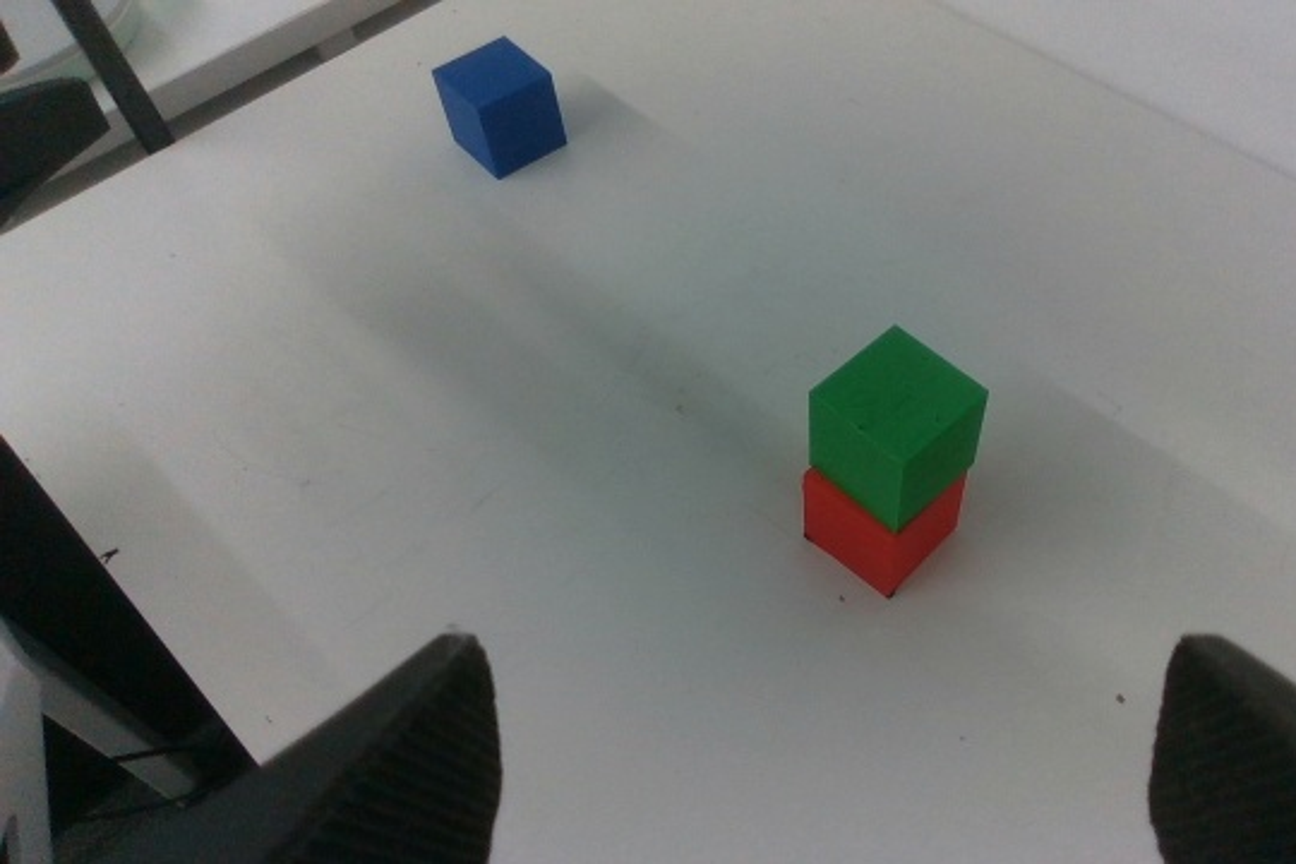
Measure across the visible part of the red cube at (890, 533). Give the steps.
Physical size ≈ 6.2 cm
Edge pixels: (806, 531), (947, 535)
Apparent size = √((947 - 806)² + (535 - 531)²) = 141 px
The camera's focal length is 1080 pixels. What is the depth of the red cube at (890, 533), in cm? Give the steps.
Distance from the camera = focal length × physical size / apparent size = 1080 × 6.2 / 141 = 47.5 cm
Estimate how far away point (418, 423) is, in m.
0.541
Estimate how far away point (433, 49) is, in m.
0.728
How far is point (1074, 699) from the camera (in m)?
0.446
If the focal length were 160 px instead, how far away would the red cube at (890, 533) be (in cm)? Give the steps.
Distance from the camera = focal length × physical size / apparent size = 160 × 6.2 / 141 = 7.0 cm
